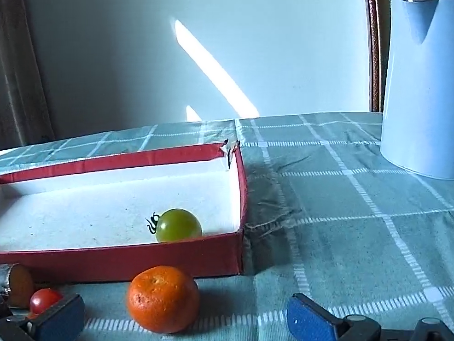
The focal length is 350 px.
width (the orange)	4 centimeters
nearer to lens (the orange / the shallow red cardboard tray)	The orange
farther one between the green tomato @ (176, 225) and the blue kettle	The blue kettle
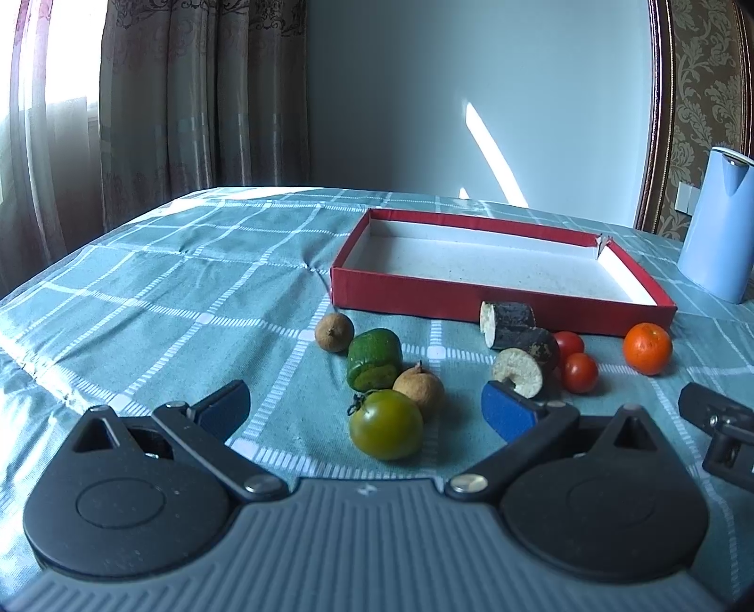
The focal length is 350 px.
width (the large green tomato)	3 centimeters
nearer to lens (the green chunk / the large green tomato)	The large green tomato
